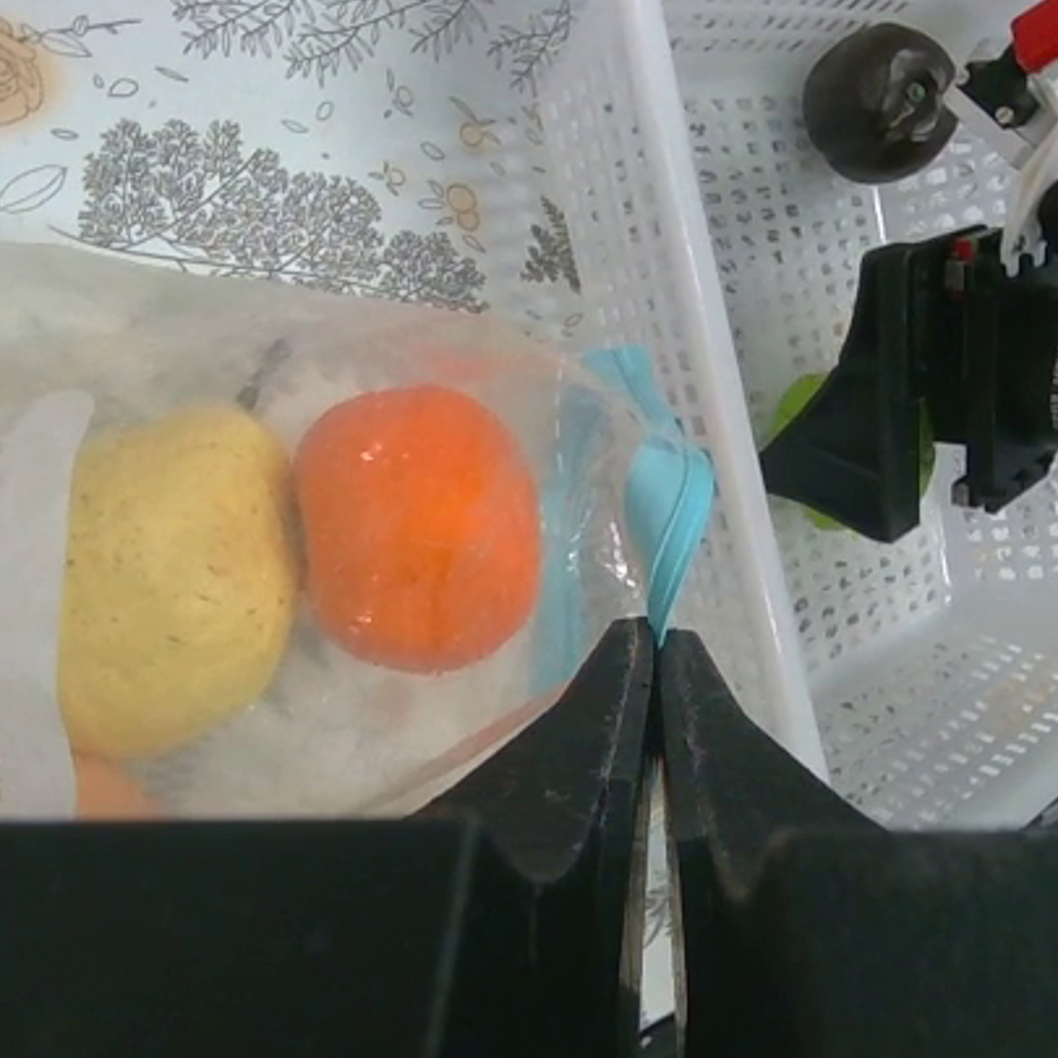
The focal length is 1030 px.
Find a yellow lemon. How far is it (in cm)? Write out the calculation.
Location: (171, 576)
Opposite edges: (168, 747), (192, 408)
Size in the image = √((192 − 168)² + (747 − 408)²) = 340 px
Actual size ≈ 8.0 cm
Depth = focal length × actual size ÷ size in the image = 1030 × 8.0 ÷ 340 = 24.2 cm
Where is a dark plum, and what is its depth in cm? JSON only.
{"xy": [873, 103], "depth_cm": 41.9}
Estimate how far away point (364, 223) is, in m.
0.334
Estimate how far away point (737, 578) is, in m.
0.313
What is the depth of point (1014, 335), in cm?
33.9
